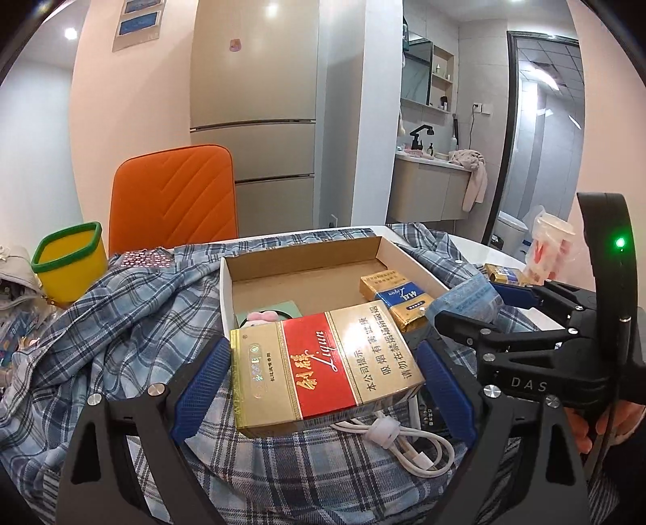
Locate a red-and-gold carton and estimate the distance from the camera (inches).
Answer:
(323, 370), 4 inches
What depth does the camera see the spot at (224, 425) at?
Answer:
6 inches
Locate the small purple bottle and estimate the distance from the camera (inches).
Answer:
not in the image
